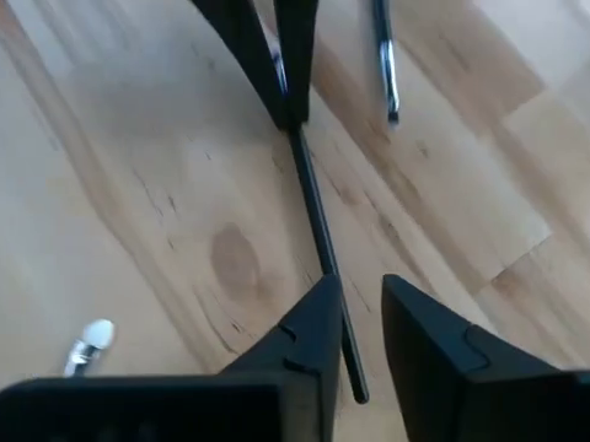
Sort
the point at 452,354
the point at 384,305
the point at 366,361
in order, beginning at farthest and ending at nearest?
the point at 366,361 → the point at 384,305 → the point at 452,354

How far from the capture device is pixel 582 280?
0.464ft

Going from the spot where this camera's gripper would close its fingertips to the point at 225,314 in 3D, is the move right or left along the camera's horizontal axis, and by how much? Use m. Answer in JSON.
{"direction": "left", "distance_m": 0.044}

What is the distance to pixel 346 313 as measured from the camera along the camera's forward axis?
0.140 metres

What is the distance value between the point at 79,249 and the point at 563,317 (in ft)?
0.583

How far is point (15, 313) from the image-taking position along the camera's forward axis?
14.2 centimetres

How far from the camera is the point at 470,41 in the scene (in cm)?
17.0

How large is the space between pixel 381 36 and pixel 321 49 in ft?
0.089

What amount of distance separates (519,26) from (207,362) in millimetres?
193

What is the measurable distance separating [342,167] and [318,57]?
0.051 metres

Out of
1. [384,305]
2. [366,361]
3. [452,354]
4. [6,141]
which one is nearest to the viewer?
[452,354]

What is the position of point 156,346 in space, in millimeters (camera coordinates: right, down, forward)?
(-46, 43, 138)

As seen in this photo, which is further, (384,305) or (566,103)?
(566,103)

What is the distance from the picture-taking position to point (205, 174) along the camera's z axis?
15.5cm

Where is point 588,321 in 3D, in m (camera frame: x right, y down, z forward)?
(0.109, 0.037, 0.138)

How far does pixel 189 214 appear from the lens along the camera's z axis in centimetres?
15.1

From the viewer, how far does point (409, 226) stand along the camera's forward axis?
148mm

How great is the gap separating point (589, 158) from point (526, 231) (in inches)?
1.76

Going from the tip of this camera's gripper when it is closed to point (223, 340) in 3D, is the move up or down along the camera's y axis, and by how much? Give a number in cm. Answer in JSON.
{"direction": "down", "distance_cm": 2.2}

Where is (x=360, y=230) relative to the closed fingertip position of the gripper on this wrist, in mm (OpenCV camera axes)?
(5, -15, 40)

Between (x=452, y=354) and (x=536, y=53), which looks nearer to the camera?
(x=452, y=354)

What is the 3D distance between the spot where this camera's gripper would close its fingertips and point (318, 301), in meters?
0.027

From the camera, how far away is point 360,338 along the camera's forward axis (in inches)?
5.42

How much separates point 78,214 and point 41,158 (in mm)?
27

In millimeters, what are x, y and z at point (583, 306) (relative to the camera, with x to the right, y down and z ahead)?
(108, 32, 139)

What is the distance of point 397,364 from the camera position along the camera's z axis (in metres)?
0.088
